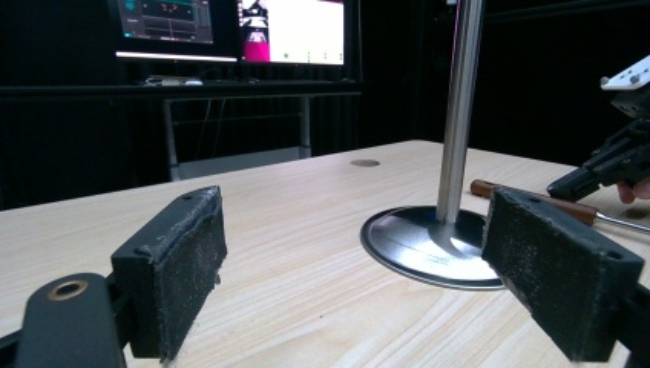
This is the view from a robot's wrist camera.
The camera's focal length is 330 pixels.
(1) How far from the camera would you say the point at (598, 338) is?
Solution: 6.5cm.
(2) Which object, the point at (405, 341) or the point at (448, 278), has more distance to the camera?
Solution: The point at (448, 278).
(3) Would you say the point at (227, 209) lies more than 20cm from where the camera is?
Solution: Yes.
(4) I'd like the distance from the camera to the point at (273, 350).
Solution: 17.6cm.
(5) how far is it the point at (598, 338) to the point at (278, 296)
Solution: 18.0cm.
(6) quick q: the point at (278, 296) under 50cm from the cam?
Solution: Yes.
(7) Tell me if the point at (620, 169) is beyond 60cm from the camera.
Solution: No.
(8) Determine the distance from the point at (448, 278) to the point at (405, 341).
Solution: 6.8cm.
